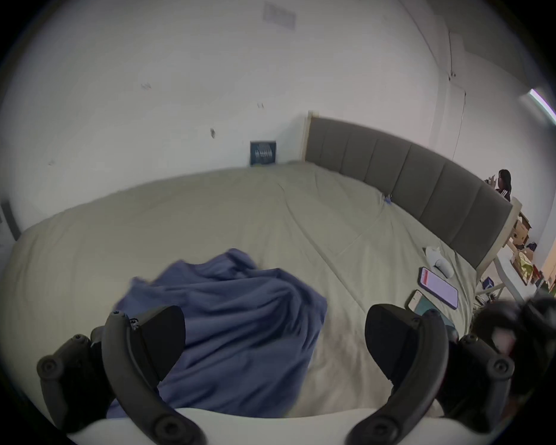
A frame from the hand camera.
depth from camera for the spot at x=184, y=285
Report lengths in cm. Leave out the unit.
24.8
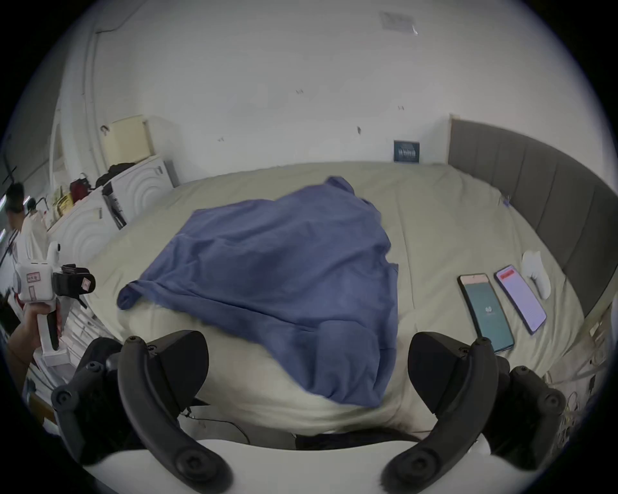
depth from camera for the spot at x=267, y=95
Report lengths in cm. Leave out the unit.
88.5
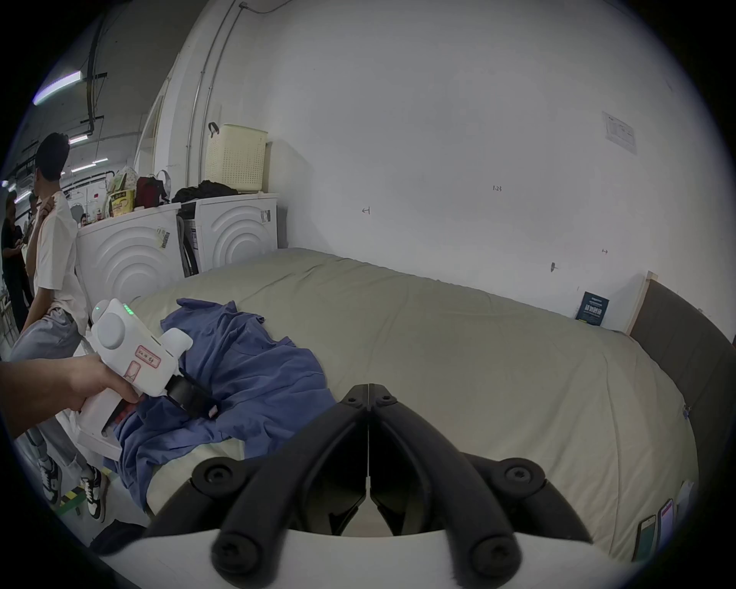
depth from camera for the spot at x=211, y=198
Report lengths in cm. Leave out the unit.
84.1
